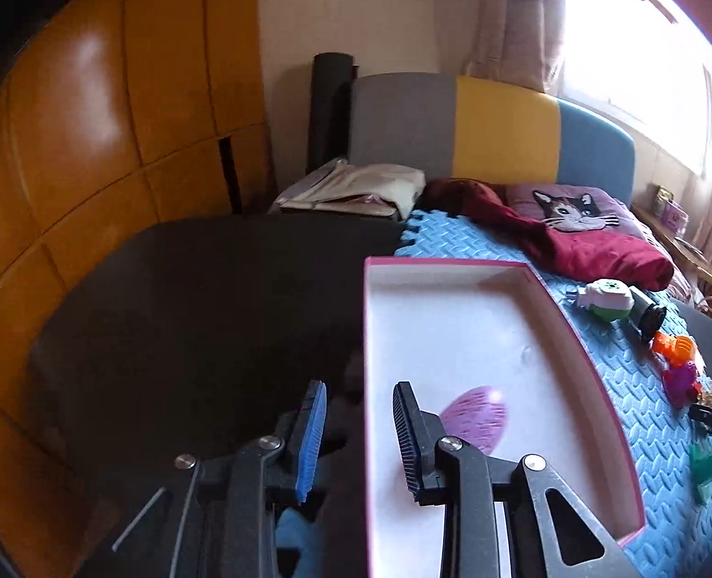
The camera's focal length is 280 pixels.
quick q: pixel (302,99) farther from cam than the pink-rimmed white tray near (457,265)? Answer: Yes
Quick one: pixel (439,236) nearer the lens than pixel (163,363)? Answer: No
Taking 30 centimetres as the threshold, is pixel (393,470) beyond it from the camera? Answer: No
